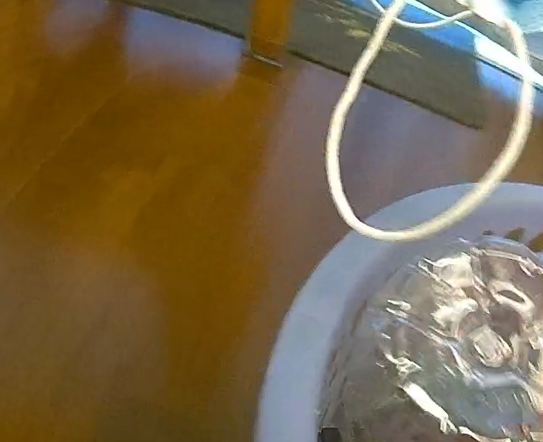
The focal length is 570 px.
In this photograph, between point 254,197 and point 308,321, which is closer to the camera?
point 308,321

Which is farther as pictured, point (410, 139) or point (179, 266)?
point (410, 139)

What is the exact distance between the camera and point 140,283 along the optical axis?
0.338 meters

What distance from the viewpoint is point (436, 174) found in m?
0.521

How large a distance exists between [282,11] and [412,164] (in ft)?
0.776

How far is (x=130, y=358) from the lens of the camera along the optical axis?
0.295 m

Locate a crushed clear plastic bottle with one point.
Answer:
[474, 363]

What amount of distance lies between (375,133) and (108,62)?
0.272 m

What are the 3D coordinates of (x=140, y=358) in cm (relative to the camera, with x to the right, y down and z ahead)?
(-7.0, 7.1, 29.7)

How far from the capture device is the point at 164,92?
525 mm

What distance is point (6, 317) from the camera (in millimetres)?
297

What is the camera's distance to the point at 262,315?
1.109 feet

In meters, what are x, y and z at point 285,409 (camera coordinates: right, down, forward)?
(0.003, 0.036, 0.107)

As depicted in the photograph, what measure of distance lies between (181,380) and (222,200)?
0.157m

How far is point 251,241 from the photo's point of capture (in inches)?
15.28

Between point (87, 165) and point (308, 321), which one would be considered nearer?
point (308, 321)

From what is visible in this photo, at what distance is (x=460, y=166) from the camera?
545 mm

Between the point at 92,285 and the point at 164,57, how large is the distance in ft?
1.089
